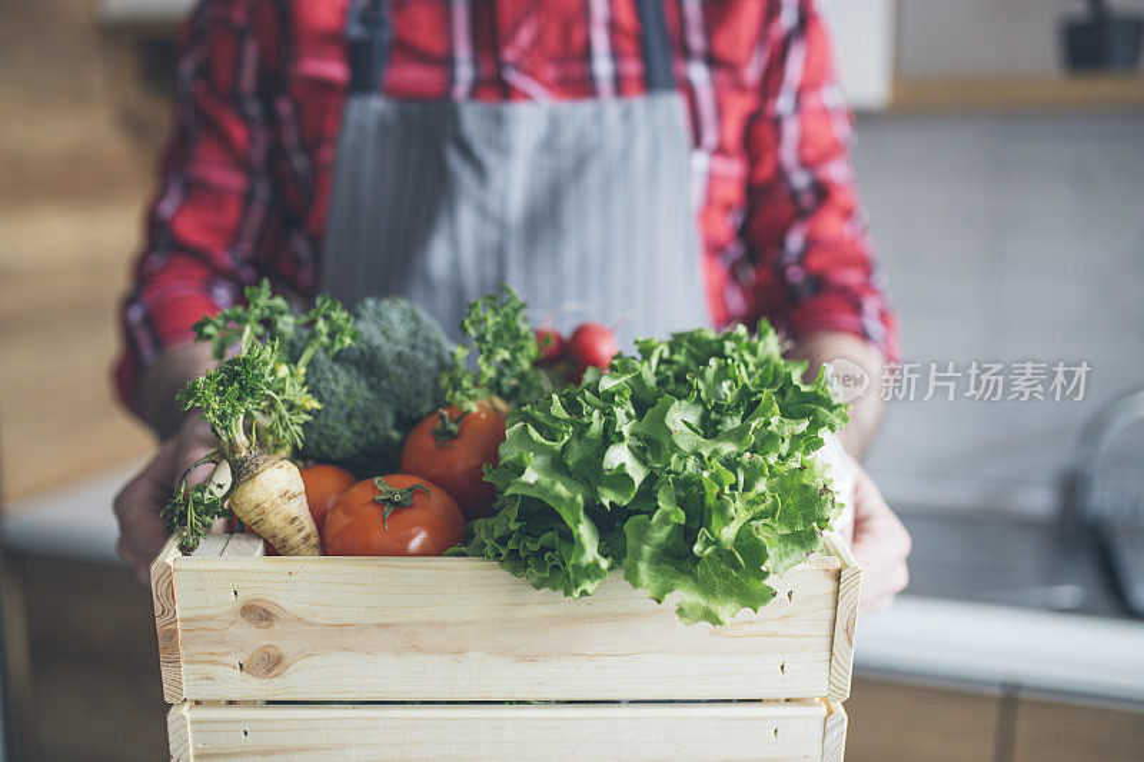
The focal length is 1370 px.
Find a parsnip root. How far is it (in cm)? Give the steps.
Location: (278, 509)
Edges: (252, 473), (311, 555)
Apparent size = √((311 − 252)² + (555 − 473)²) = 101 px
Actual size ≈ 5.4 cm
Depth = focal length × actual size / apparent size = 1370 × 5.4 / 101 = 73.2 cm
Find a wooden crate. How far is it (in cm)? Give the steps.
Location: (489, 661)
Edges: (163, 644), (850, 672)
Apparent size = √((850 − 163)² + (672 − 644)²) = 688 px
Actual size ≈ 36.8 cm
Depth = focal length × actual size / apparent size = 1370 × 36.8 / 688 = 73.3 cm
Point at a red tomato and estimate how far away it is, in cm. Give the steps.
Location: (403, 521)
Edges: (322, 528), (464, 516)
Apparent size = √((464 − 322)² + (528 − 516)²) = 143 px
Actual size ≈ 7.8 cm
Depth = focal length × actual size / apparent size = 1370 × 7.8 / 143 = 74.7 cm
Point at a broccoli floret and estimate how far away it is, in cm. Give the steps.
Location: (375, 386)
Edges: (335, 462), (418, 308)
Apparent size = √((418 − 335)² + (462 − 308)²) = 175 px
Actual size ≈ 10.7 cm
Depth = focal length × actual size / apparent size = 1370 × 10.7 / 175 = 83.8 cm
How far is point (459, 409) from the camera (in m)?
0.822
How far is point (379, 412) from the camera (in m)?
0.835
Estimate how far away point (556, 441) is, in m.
0.730
